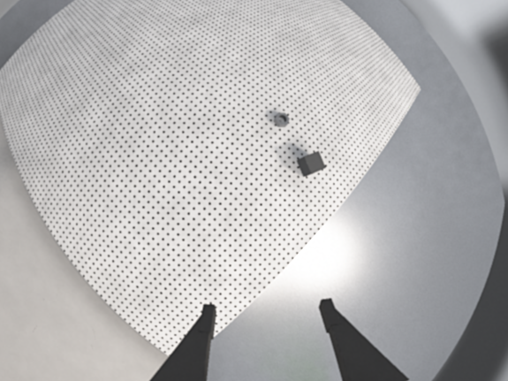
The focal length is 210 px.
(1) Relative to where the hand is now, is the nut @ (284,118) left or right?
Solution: Right.
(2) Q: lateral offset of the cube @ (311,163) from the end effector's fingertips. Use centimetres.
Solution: Right: 10.1 centimetres.
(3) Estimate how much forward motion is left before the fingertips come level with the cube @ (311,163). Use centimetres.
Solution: Around 27.8 centimetres.
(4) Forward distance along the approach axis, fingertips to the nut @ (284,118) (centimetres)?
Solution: Around 33.9 centimetres.
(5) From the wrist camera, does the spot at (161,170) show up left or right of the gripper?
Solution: Left.
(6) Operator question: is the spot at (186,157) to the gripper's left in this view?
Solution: Yes.
